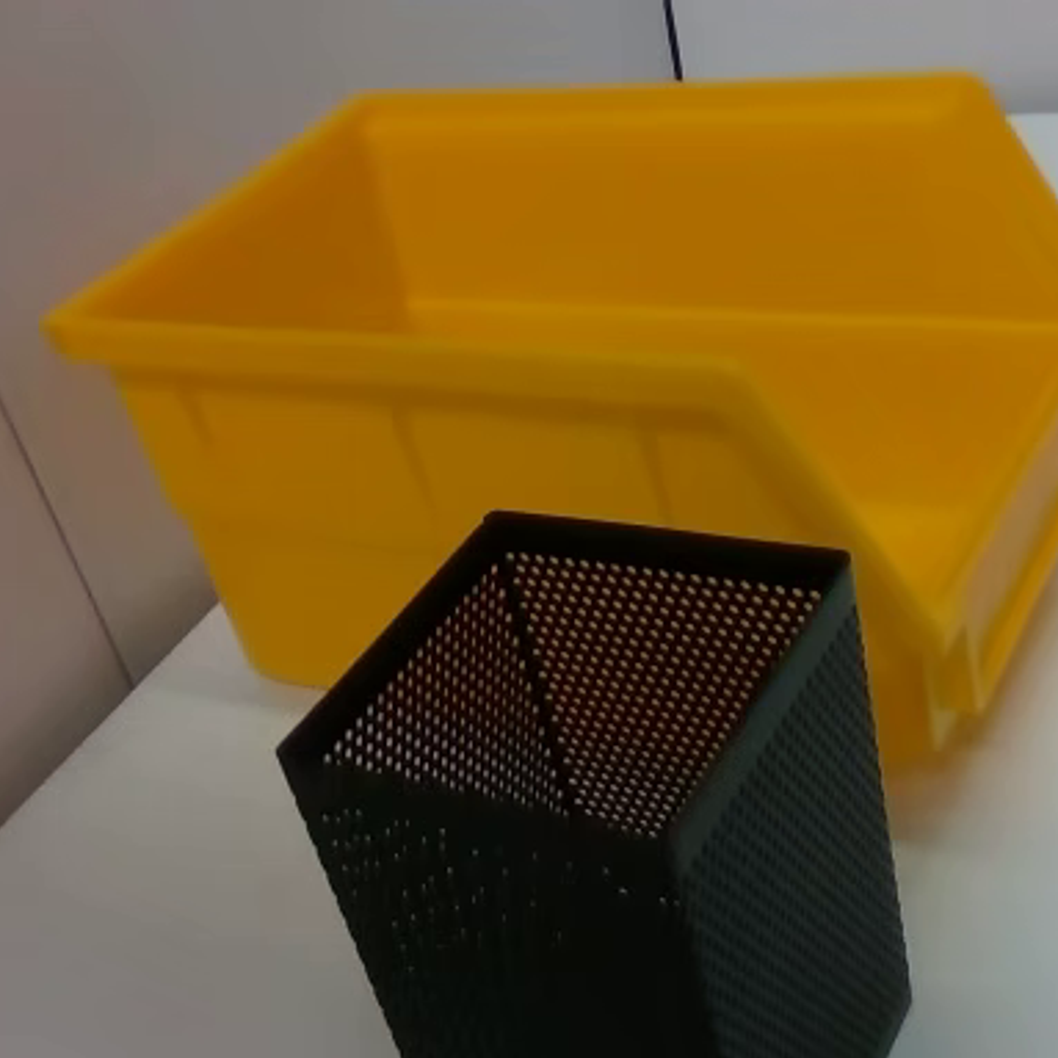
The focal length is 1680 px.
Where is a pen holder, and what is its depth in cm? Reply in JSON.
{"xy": [589, 785], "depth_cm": 34.0}
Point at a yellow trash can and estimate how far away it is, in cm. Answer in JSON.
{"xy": [774, 310], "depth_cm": 45.1}
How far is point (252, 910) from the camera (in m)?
0.402
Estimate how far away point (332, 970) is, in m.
0.379
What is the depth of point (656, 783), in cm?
33.2
